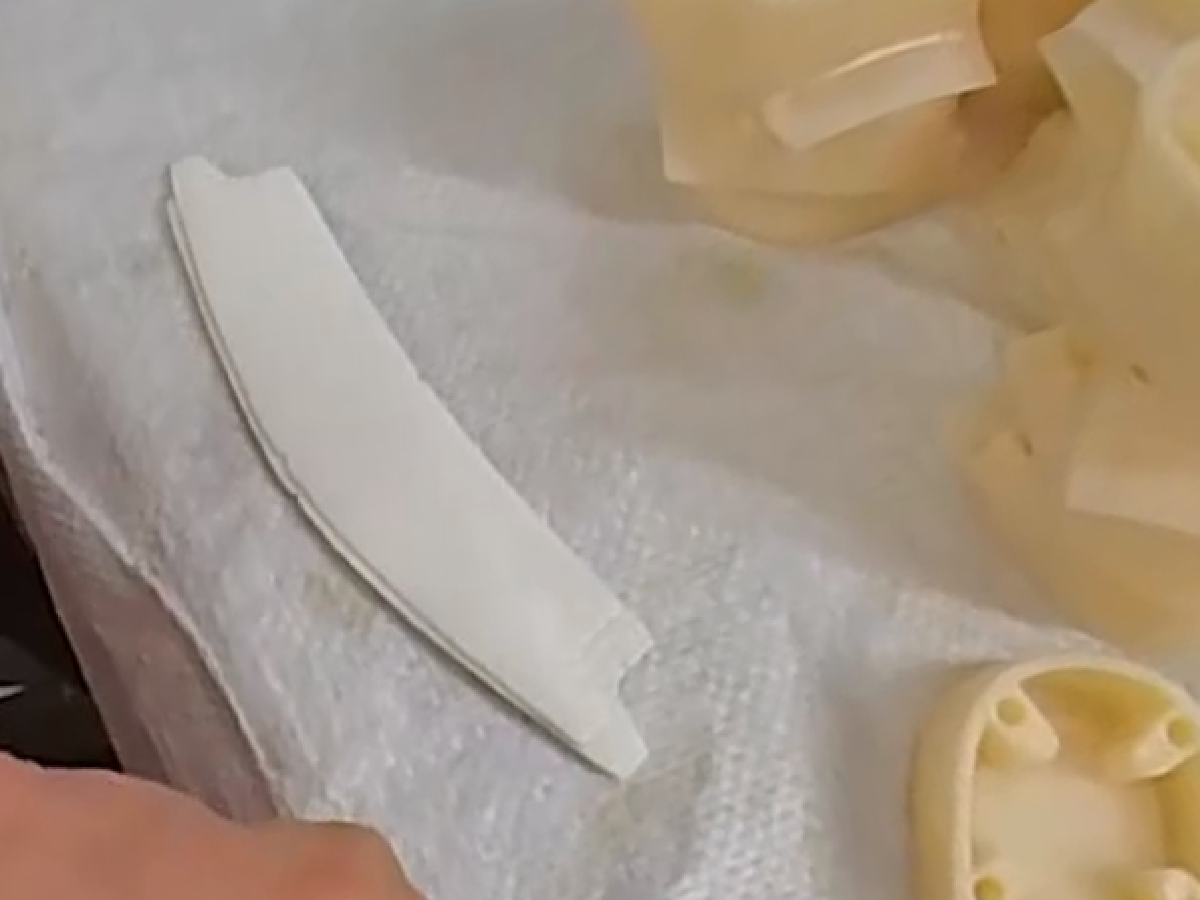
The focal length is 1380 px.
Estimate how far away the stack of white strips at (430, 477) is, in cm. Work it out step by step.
Opposite edges: (168, 168), (633, 774)
True size ~ 15.8 cm
Apparent size = sqrt((633 - 168)**2 + (774 - 168)**2) = 764 px
Distance from the camera = focal length * true size / apparent size = 1380 * 15.8 / 764 = 28.5 cm
